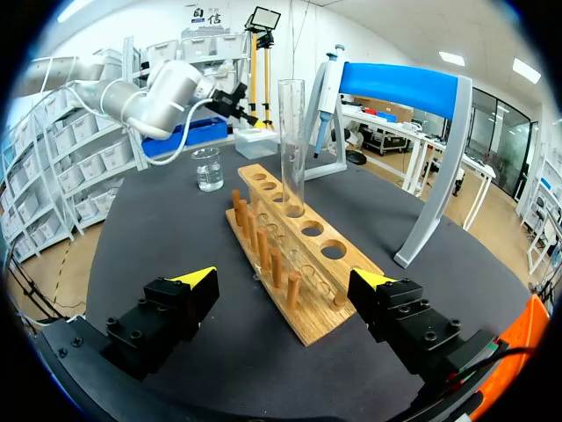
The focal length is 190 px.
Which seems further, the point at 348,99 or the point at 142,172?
the point at 348,99

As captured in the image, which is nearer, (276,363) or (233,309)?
(276,363)

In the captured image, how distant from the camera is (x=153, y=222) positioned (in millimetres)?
297

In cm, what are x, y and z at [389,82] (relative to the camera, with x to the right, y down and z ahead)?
(15.7, -18.4, 19.9)

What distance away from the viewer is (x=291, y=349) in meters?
0.142

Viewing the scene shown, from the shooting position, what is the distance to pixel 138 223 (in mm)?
292

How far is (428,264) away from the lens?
0.211 m

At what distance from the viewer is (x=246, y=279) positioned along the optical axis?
214mm

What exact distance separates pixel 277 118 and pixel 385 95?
2415 millimetres

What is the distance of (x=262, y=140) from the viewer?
0.527m

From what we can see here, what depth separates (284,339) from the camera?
15.1cm

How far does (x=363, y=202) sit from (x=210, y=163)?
321 mm

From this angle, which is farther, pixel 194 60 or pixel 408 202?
pixel 194 60

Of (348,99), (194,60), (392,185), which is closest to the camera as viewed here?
(392,185)

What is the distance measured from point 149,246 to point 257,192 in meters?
0.215

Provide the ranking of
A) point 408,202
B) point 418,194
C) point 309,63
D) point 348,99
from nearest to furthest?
1. point 408,202
2. point 418,194
3. point 309,63
4. point 348,99

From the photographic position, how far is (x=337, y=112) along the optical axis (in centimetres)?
37.0

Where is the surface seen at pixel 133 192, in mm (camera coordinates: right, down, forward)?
(-426, -34, 395)

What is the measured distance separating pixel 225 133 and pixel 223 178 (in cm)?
138.6

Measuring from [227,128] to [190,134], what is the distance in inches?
15.97

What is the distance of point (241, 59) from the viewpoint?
135.8 cm

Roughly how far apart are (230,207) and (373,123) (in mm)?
1805

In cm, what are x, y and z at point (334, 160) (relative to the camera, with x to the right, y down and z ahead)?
(14.8, -13.4, 53.1)
